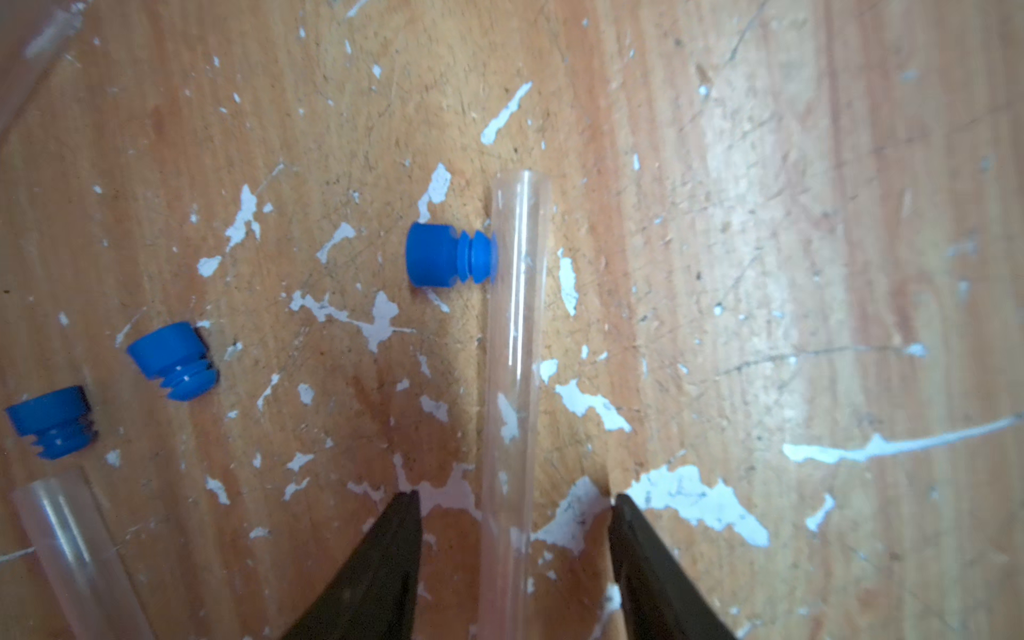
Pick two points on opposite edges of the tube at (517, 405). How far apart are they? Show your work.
Physical size ≈ 1.5 cm
Endpoints: (486, 404), (537, 406)
Size in pixels = √((537 − 486)² + (406 − 404)²) = 51 px
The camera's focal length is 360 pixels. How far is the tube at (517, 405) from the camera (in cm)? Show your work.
Distance = focal length × physical size ÷ size in pixels = 360 × 1.5 ÷ 51 = 10.6 cm
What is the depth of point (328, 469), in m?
0.115
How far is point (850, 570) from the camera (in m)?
0.093
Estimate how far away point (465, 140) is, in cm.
10.0
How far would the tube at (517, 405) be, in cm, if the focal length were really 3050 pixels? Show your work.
Distance = focal length × physical size ÷ size in pixels = 3050 × 1.5 ÷ 51 = 89.7 cm
